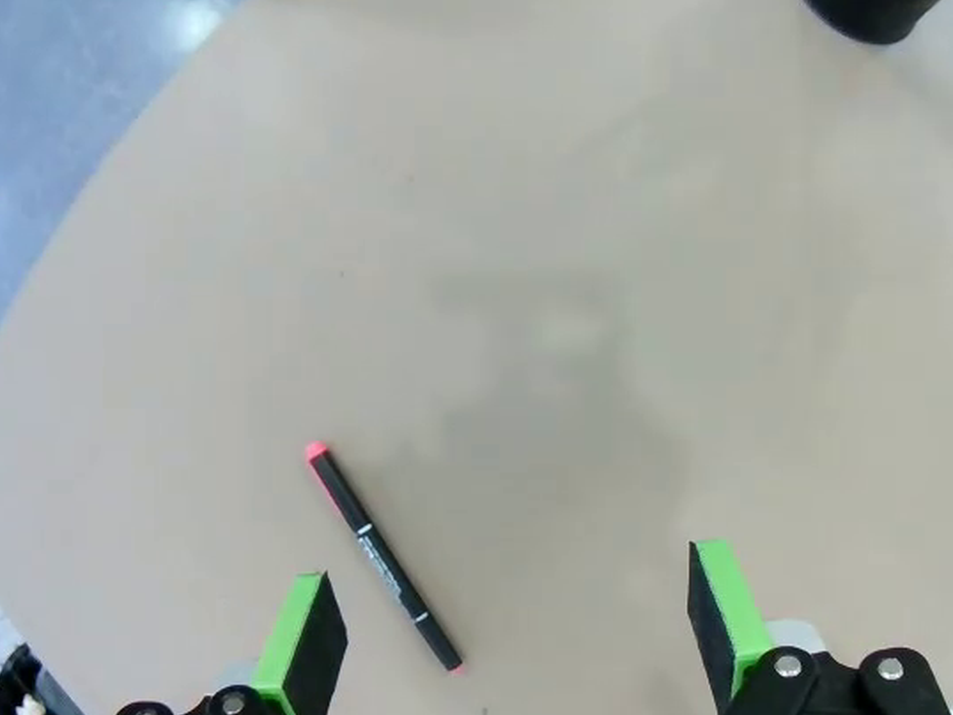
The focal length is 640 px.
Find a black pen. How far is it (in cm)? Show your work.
Position in the image: (385, 560)
Endpoints: (311, 444), (455, 669)
Size in the image = √((455 − 311)² + (669 − 444)²) = 267 px
True size ≈ 13.5 cm
Depth = focal length × true size / size in the image = 640 × 13.5 / 267 = 32.4 cm
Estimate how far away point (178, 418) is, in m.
0.323
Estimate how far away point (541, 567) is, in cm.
30.9
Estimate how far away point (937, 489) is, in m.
0.288
